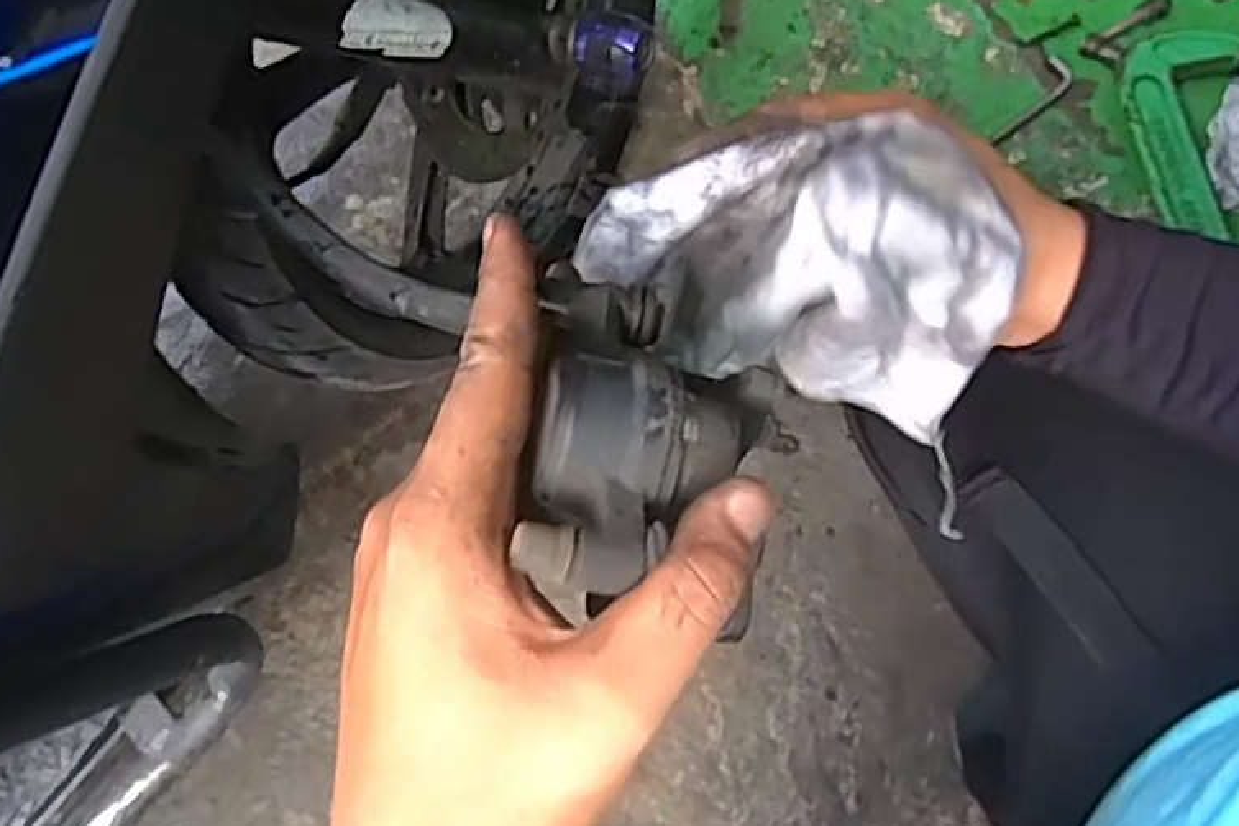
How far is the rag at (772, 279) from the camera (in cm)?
36.6
